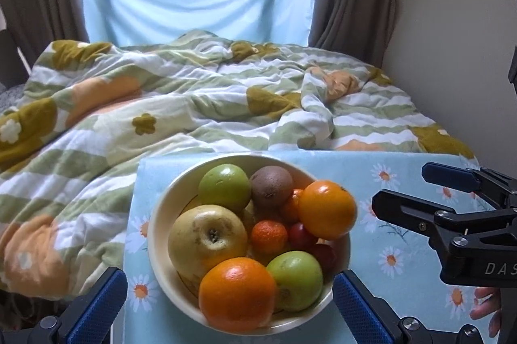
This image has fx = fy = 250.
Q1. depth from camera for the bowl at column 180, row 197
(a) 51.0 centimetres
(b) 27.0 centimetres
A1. (b) 27.0 centimetres

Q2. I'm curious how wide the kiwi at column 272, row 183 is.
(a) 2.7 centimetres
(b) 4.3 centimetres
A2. (b) 4.3 centimetres

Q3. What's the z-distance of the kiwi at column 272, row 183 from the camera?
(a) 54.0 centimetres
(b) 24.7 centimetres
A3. (b) 24.7 centimetres

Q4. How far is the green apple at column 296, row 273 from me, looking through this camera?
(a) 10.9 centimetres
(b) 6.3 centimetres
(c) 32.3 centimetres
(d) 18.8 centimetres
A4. (d) 18.8 centimetres

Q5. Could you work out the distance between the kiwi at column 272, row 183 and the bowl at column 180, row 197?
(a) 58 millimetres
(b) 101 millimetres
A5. (b) 101 millimetres

